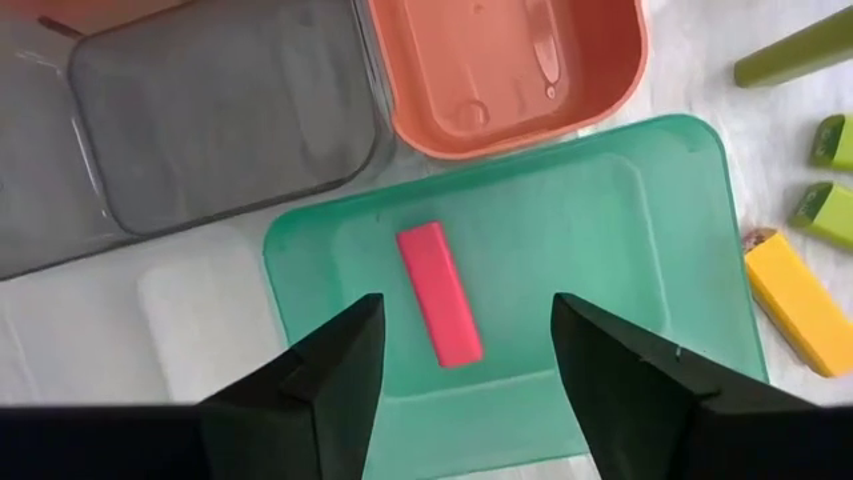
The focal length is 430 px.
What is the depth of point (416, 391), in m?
0.26
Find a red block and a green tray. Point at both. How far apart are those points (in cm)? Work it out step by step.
Red block: at (437, 294), depth ≈ 23.1 cm
Green tray: at (640, 240), depth ≈ 23.4 cm
Difference across the image ≈ 11.4 cm
Depth difference = 23.4 - 23.1 = 0.3 cm
Total distance = √(difference across the image² + depth difference²) = √(11.4² + 0.3²) = 11.4 cm
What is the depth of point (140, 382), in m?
0.28
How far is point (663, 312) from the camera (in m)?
0.24
